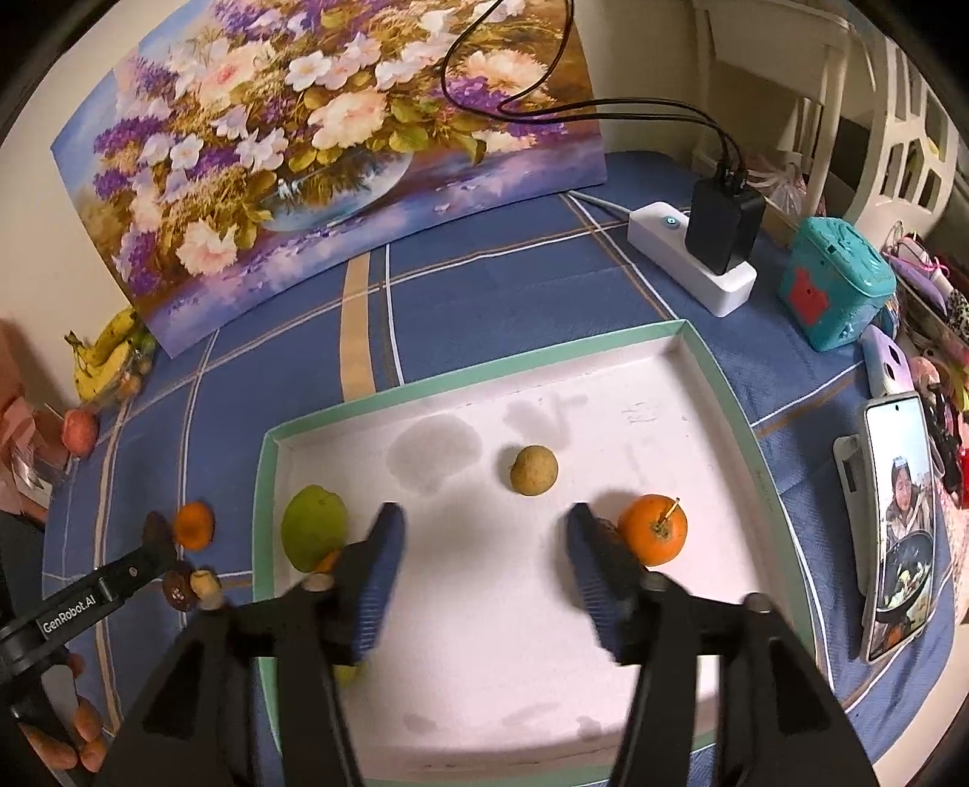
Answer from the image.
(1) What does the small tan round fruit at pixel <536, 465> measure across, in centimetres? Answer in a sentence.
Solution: The real width of the small tan round fruit at pixel <536, 465> is roughly 2.5 centimetres.
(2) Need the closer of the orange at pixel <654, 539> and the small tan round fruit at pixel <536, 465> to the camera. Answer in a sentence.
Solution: Of the orange at pixel <654, 539> and the small tan round fruit at pixel <536, 465>, nearest the camera position is the orange.
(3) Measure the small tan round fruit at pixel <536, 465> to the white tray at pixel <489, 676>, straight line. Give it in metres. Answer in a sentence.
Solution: Going straight from the small tan round fruit at pixel <536, 465> to the white tray at pixel <489, 676> covers 0.116 metres.
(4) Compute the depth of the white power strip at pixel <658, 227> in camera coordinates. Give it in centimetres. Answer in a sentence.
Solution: The white power strip at pixel <658, 227> has a depth from the camera of 25.3 centimetres.
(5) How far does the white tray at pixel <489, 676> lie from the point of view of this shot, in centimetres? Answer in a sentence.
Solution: The z-distance from the camera to the white tray at pixel <489, 676> is 15.9 centimetres.
